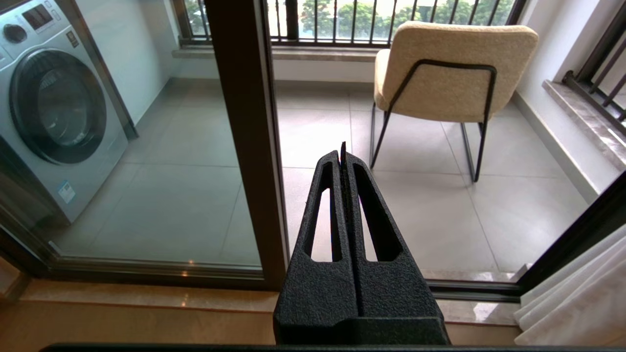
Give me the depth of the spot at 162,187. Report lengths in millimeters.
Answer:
867 millimeters.
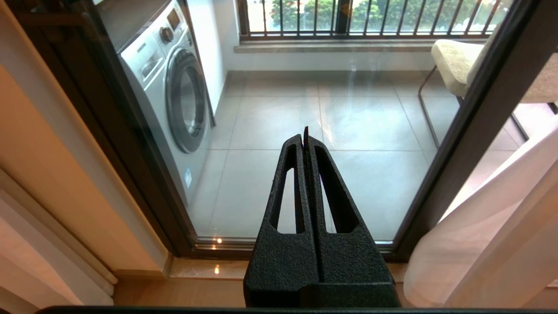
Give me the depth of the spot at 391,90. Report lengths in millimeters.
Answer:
662 millimeters.
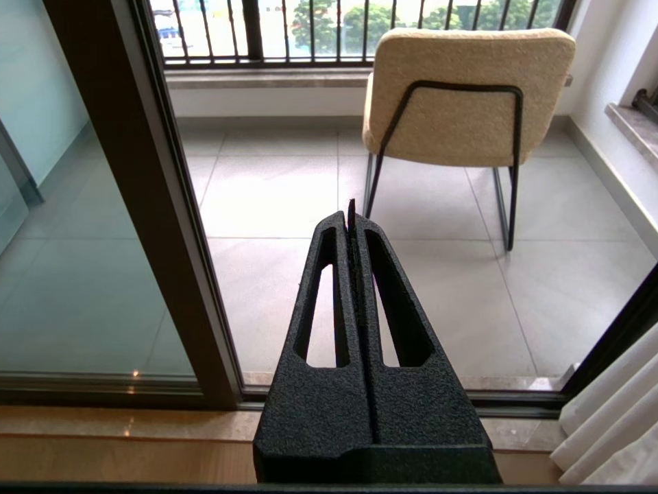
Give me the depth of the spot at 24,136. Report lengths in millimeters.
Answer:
633 millimeters.
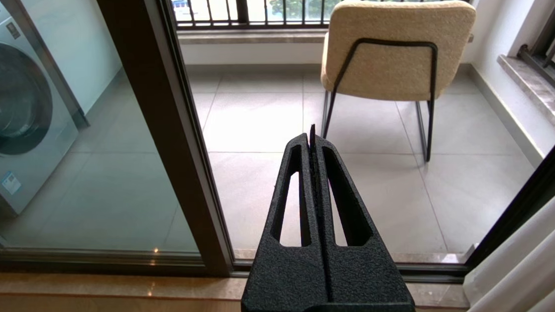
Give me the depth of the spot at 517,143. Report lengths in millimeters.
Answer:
1762 millimeters.
